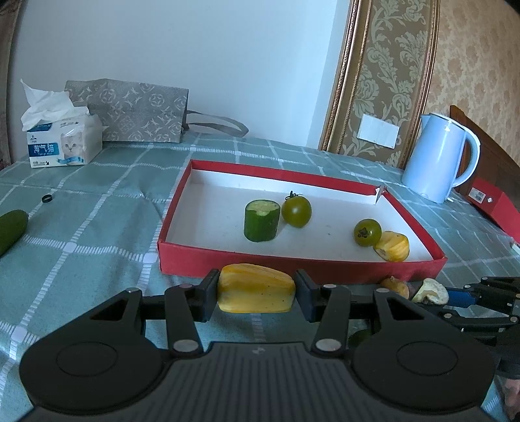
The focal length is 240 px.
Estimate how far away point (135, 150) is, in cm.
41.6
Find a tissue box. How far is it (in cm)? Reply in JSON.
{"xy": [71, 141], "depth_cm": 29.6}
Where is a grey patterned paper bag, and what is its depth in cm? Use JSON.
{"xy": [136, 112], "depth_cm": 42.1}
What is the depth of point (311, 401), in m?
0.040
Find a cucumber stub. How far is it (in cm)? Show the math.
Position in the image: (262, 213)
Endpoints: (260, 241), (263, 199)
Size in pixels = sqrt((263 - 260)^2 + (241 - 199)^2) = 42 px
Real size ≈ 4.2 cm
Distance = focal length * real size / size in pixels = 240 * 4.2 / 42 = 24.0 cm
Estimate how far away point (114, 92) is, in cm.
38.8
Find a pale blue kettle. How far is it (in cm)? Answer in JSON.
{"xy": [430, 172], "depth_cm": 51.8}
